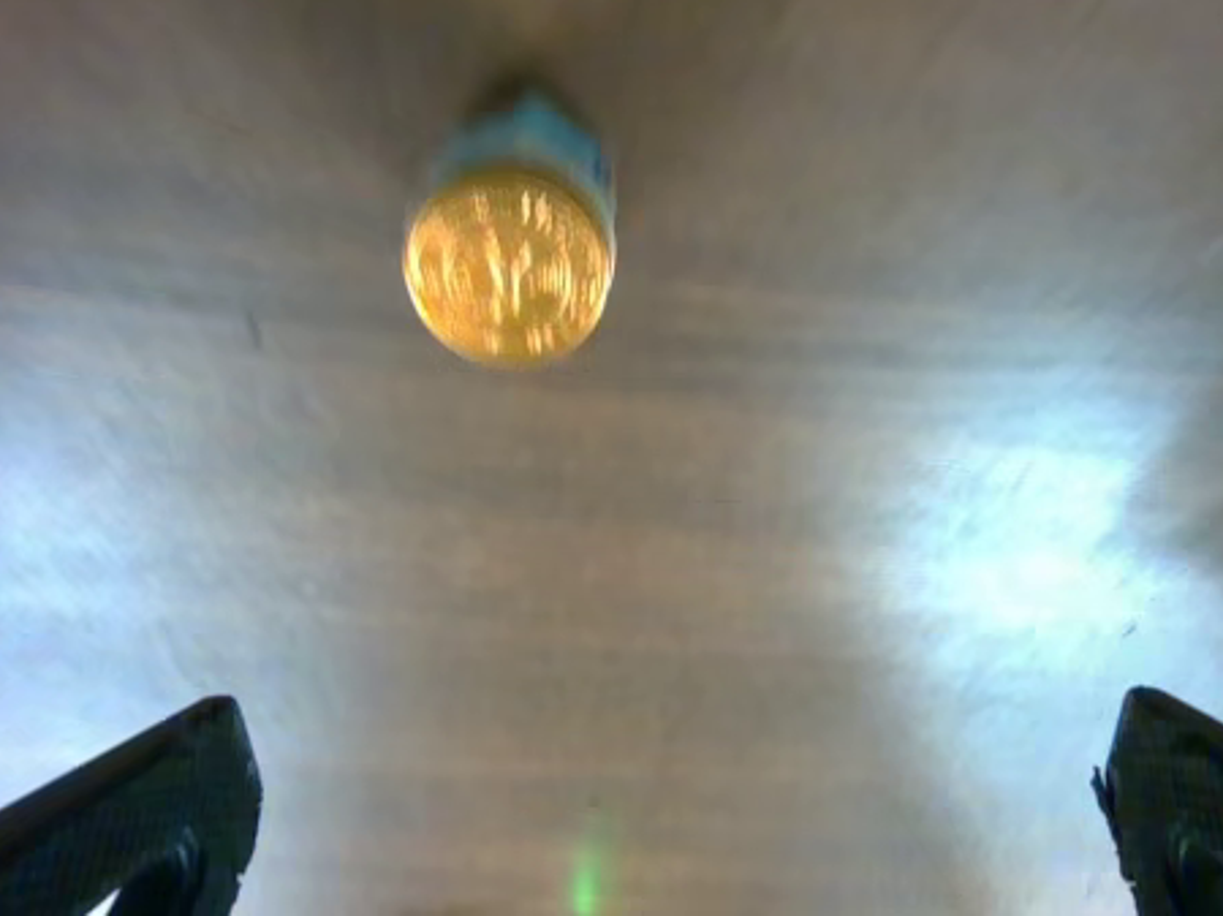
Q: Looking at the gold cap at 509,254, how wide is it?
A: about 3.8cm
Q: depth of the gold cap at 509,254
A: about 16.7cm
